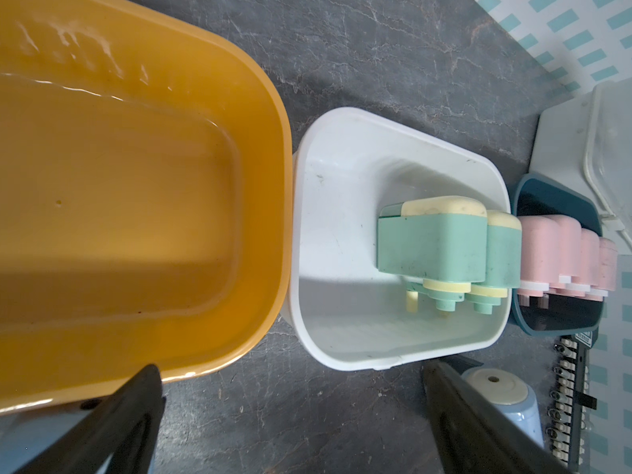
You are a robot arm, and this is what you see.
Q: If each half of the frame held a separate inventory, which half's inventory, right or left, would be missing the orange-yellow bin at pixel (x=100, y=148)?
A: right
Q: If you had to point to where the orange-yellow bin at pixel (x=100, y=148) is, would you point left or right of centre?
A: left
